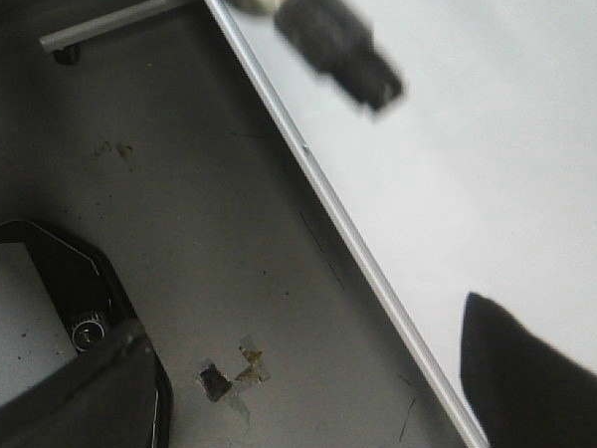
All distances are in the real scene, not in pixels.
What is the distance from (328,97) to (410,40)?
0.080 m

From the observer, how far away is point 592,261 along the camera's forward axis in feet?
0.941

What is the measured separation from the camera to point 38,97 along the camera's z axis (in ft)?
3.263

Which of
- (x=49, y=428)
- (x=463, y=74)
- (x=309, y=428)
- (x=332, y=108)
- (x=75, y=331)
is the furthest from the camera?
(x=309, y=428)

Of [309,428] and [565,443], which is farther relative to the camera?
[309,428]

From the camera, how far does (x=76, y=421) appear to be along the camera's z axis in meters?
0.080

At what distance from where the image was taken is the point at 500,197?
1.028ft

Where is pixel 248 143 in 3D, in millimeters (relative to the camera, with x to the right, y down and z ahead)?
(-109, -174, 1060)

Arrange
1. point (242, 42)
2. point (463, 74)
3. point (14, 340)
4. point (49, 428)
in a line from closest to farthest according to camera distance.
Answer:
point (49, 428)
point (463, 74)
point (242, 42)
point (14, 340)

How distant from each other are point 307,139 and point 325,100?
4.0cm

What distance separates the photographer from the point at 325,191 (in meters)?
0.413

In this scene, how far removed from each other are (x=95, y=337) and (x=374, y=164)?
0.604 m

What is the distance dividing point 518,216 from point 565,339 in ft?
0.279

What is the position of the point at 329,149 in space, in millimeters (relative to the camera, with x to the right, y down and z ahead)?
(26, -61, 399)

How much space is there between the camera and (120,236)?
3.197 feet

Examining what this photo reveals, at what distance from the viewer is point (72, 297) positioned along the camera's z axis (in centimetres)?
81.8

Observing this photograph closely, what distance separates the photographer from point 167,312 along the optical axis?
3.162 feet

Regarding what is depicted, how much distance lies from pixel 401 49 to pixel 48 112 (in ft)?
2.888

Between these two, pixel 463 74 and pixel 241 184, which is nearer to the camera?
pixel 463 74

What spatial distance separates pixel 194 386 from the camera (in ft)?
3.105

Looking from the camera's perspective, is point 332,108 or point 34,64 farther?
point 34,64

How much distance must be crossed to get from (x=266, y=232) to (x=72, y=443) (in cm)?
95.2

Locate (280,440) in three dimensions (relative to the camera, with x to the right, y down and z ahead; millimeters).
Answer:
(-35, 419, 956)
